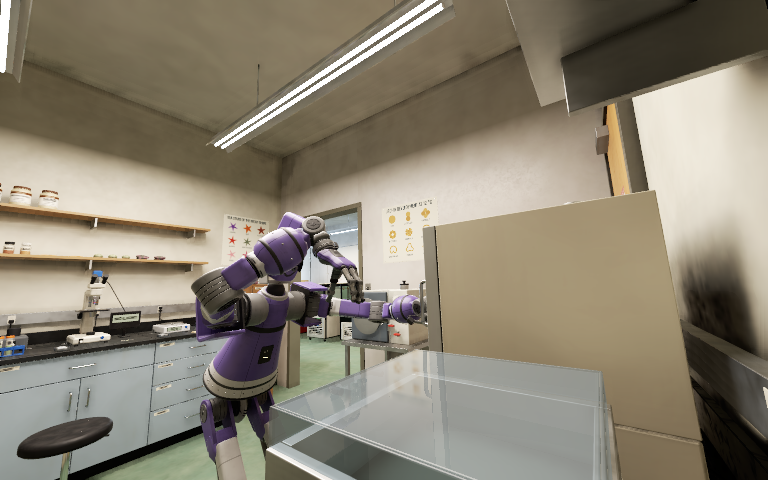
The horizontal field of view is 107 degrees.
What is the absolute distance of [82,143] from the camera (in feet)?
8.390

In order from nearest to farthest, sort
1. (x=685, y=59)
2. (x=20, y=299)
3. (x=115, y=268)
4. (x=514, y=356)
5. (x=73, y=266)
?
(x=685, y=59) < (x=514, y=356) < (x=20, y=299) < (x=73, y=266) < (x=115, y=268)

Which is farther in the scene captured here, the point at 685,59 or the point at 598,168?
the point at 598,168

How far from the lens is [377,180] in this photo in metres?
3.113

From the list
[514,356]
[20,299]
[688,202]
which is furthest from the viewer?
[20,299]

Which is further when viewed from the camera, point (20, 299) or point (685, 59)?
point (20, 299)

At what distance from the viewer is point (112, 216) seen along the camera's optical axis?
104.75 inches

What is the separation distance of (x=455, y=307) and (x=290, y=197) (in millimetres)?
3758

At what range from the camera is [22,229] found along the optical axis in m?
2.230

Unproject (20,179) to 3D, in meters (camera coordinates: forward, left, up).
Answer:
(2.251, 2.849, 0.474)

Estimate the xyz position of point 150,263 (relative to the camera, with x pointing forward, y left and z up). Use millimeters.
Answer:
(2832, 2302, -232)

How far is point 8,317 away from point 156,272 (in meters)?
0.937

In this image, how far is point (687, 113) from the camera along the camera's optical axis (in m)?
0.545

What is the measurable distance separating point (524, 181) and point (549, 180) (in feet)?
0.557

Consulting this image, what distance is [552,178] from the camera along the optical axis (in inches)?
83.23

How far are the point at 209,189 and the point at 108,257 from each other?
1.202 metres

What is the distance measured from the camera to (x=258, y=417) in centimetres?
119.5

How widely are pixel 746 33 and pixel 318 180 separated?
144.09 inches

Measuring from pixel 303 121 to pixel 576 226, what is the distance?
132.74 inches

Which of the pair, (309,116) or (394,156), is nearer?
(394,156)

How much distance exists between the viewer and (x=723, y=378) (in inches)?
17.77

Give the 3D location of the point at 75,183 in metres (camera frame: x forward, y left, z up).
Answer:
(2.492, 2.677, 0.490)

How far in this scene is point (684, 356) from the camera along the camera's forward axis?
0.434 meters
